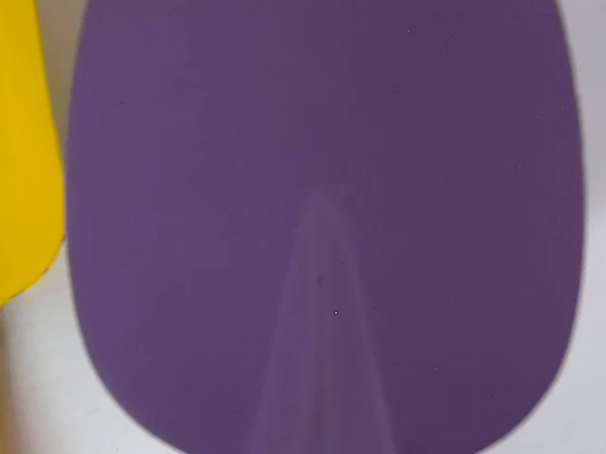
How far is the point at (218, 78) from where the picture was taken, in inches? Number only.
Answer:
3.2
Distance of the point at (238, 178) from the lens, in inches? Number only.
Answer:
3.2
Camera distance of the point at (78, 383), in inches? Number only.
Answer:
5.7
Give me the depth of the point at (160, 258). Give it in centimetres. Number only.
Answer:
8.2
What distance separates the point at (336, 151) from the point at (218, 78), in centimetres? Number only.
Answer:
1.8
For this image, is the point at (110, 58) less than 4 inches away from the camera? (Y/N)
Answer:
Y
